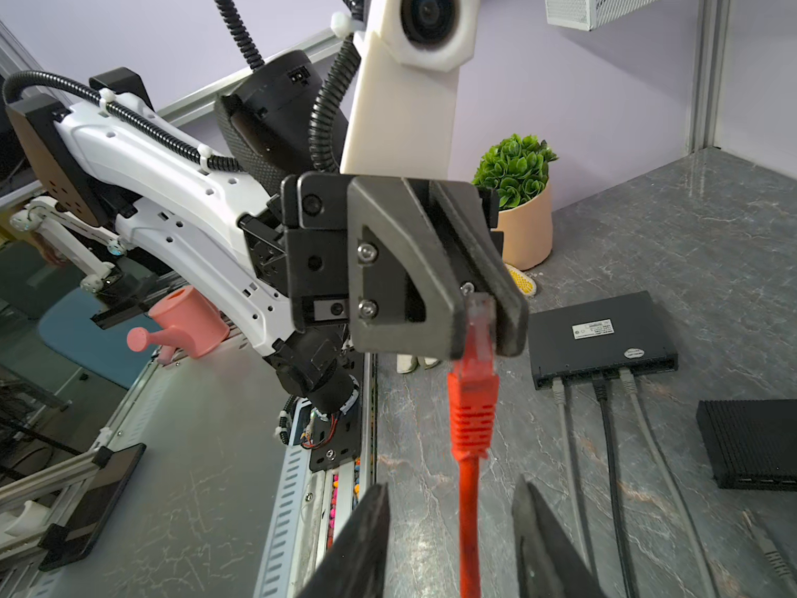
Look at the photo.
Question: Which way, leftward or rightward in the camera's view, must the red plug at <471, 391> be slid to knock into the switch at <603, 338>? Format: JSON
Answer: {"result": "rightward"}

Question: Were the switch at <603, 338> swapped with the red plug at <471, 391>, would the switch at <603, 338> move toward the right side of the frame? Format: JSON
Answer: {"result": "no"}

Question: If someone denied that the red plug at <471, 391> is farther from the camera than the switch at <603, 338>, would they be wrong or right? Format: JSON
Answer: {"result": "right"}

